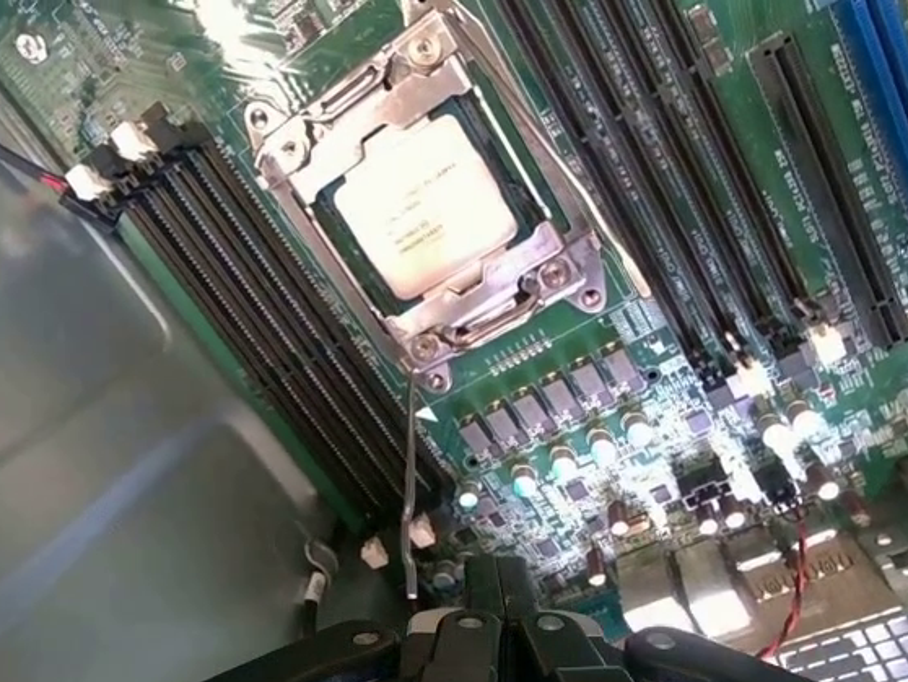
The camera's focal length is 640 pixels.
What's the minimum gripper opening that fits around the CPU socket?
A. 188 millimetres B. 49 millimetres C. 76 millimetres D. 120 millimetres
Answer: C.
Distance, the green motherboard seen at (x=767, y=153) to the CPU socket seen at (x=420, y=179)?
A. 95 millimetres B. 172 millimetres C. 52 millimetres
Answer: A.
